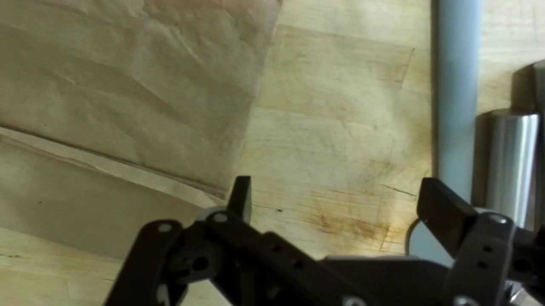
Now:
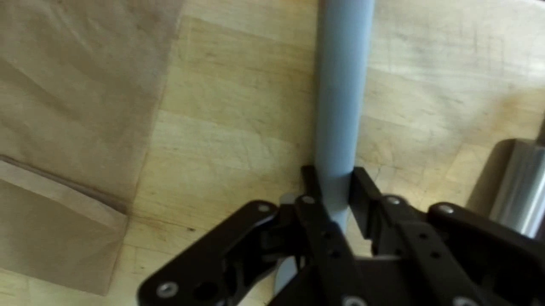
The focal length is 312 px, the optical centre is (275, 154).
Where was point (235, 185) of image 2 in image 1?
[319, 167]
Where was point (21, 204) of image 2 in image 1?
[136, 199]
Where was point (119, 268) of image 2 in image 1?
hidden
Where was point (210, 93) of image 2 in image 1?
[299, 89]
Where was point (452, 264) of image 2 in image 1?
on the gripper
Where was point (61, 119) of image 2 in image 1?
[173, 123]
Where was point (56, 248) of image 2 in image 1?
hidden
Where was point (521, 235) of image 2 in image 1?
on the gripper
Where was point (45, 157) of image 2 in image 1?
[158, 157]
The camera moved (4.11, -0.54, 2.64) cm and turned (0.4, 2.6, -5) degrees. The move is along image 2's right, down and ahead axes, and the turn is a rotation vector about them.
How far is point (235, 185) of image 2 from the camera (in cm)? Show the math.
Match in image 1: (319, 167)
Lens distortion: small
Without the rotation = (319, 167) rotated by (-0.4, -2.6, 5) degrees = (303, 172)
Shift in x = 303 - 235 = 68 px
Pixels from centre = 303 - 275 = 28 px
Depth = (focal length * move right - pixels from centre * move ahead) / shift = (312 * 4.11 - 28 * 2.64) / 68 = (1282.32 - 73.92) / 68 = 1208.4 / 68 = 17.8 cm
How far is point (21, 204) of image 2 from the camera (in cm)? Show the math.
Match in image 1: (136, 199)
Lens distortion: small
Without the rotation = (136, 199) rotated by (-0.4, -2.6, 5) degrees = (115, 189)
Shift in x = 115 - 21 = 94 px
Pixels from centre = 115 - 275 = -160 px
Depth = (focal length * move right - pixels from centre * move ahead) / shift = (312 * 4.11 - (-160) * 2.64) / 94 = (1282.32 - (-422.4)) / 94 = 1704.72 / 94 = 18.1 cm
